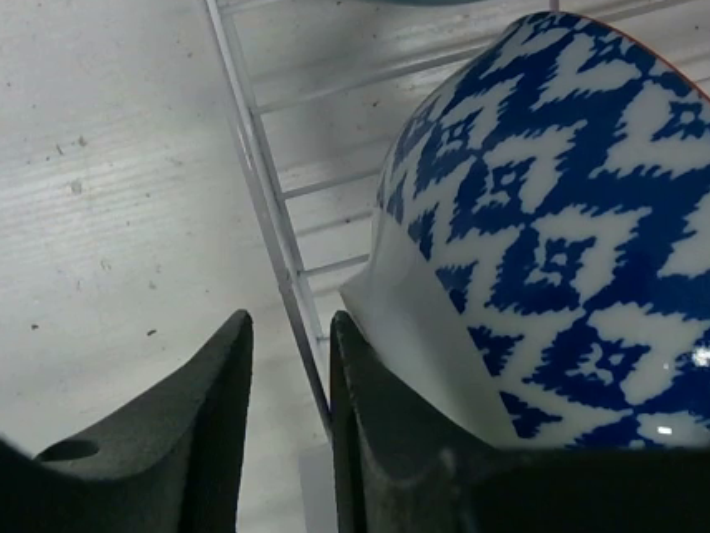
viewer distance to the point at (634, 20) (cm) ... 22.4
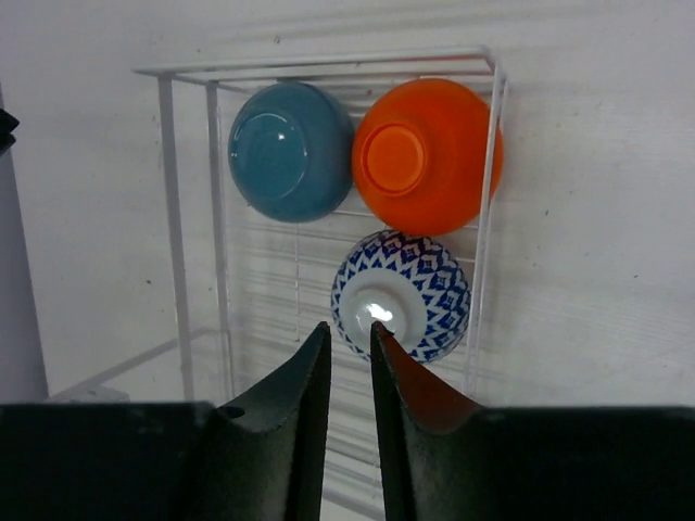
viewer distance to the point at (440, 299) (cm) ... 30.5
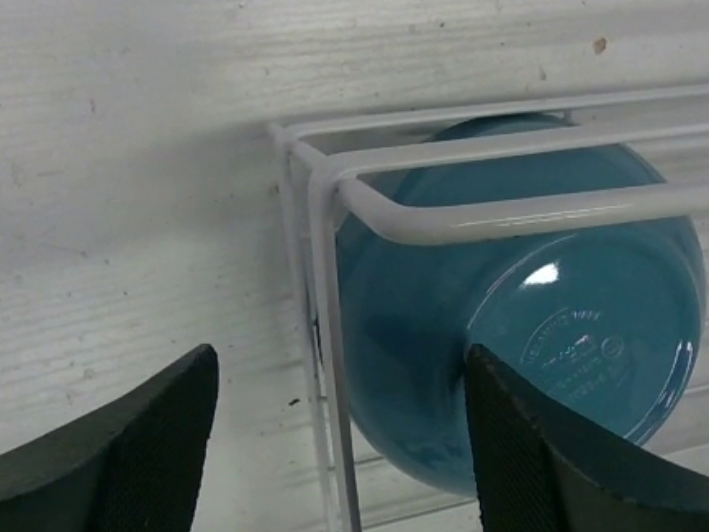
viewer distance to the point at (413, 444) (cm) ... 16.3
